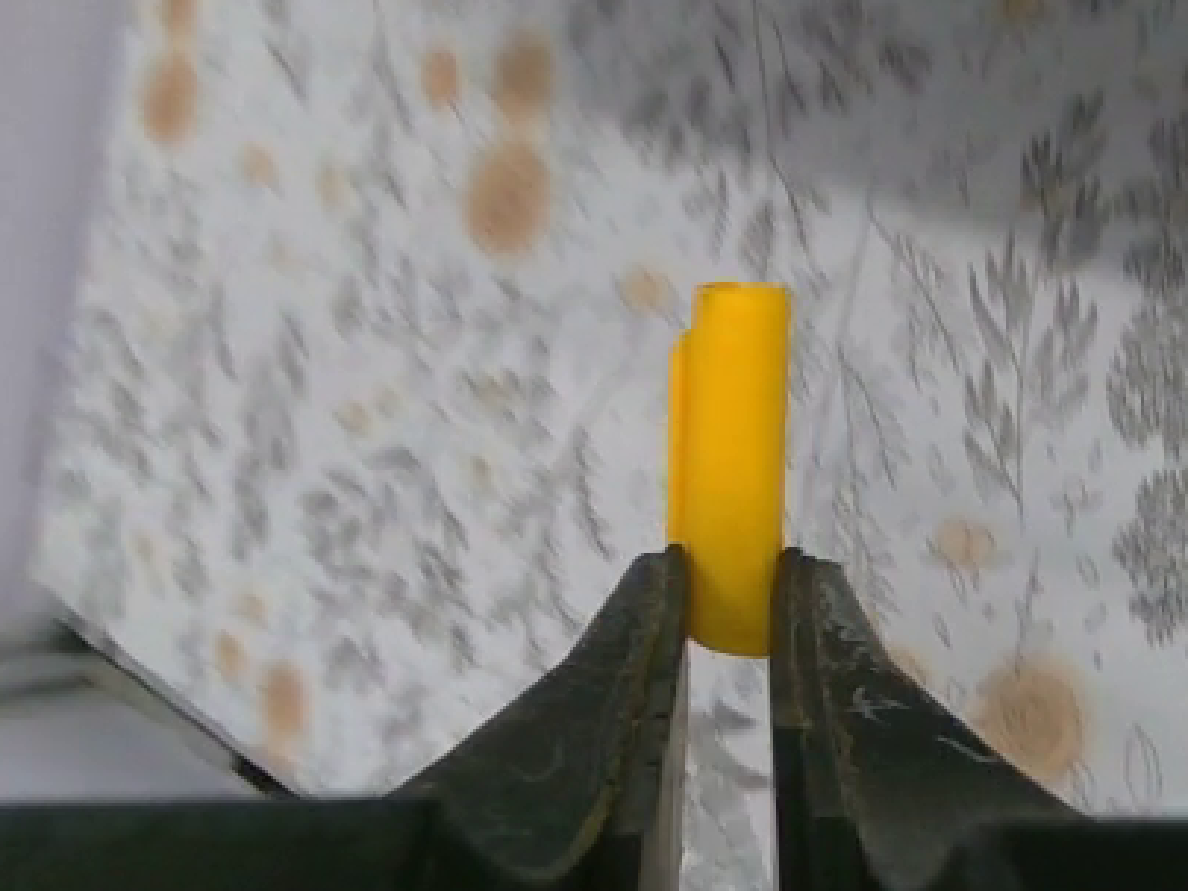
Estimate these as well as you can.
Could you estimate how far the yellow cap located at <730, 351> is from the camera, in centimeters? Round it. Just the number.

14

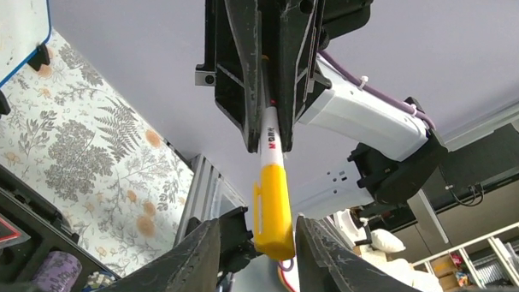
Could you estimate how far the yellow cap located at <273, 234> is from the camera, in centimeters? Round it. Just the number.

13

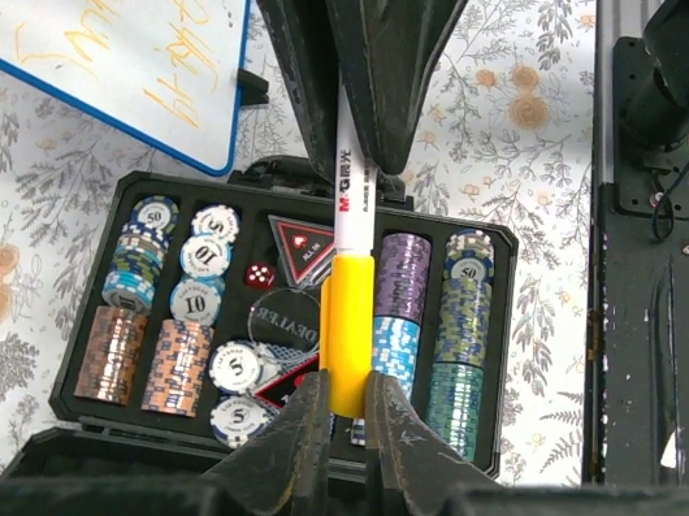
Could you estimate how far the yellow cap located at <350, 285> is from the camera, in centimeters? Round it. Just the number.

14

